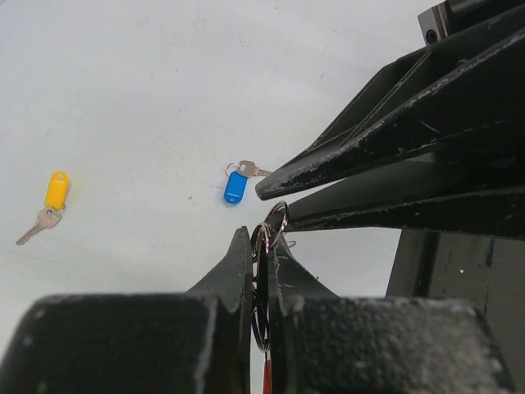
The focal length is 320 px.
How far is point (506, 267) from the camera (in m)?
0.358
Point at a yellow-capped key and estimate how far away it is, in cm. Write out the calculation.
Position in the image: (57, 190)
Endpoints: (53, 207), (62, 171)
Size in pixels = √((62 - 53)² + (207 - 171)²) = 37 px
True size ≈ 4.3 cm
Depth = focal length × true size / size in pixels = 320 × 4.3 / 37 = 37.2 cm
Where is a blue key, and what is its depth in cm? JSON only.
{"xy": [235, 185], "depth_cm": 38.8}
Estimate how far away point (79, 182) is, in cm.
39.0
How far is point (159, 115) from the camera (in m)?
0.437
